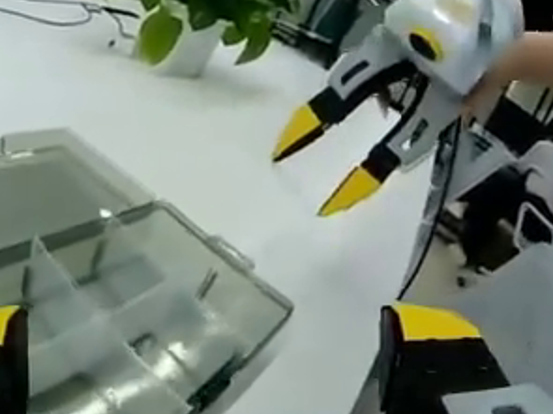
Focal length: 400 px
- Is the surface at (454, 383) nearer the camera than the surface at (334, 133), or is it the reverse?
- The surface at (454, 383)
- Is the surface at (441, 261) nearer the camera than the box at (100, 291), or is it the reverse?
- The box at (100, 291)
- Is the surface at (428, 120) nearer the camera than the surface at (482, 272), or is it the reverse?
- The surface at (428, 120)
- Is the surface at (25, 152) nearer the camera than the surface at (156, 167), or is it the reverse?
- The surface at (25, 152)
